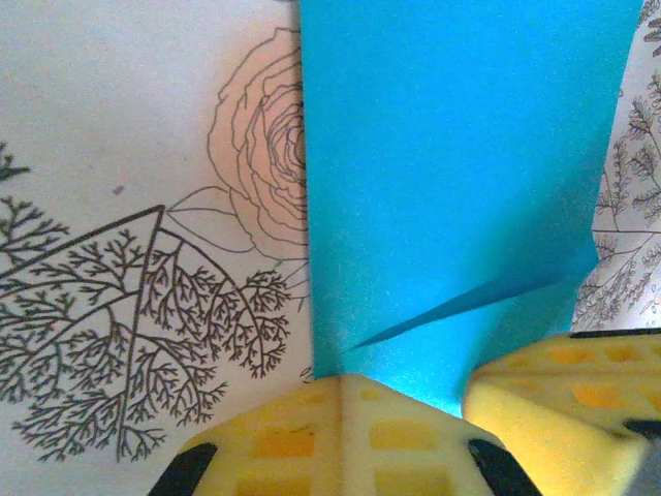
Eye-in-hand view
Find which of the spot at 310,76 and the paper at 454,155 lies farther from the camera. The paper at 454,155.
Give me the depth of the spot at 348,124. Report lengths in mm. I'd estimate 74 mm.
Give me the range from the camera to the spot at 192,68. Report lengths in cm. The camera is 6.0 cm from the spot at 192,68.
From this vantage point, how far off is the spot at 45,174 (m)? Close to 0.055 m.
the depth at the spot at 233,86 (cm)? The camera is 6.3 cm from the spot at 233,86.
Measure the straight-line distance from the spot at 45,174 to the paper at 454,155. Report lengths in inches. My estimate is 3.0 in.
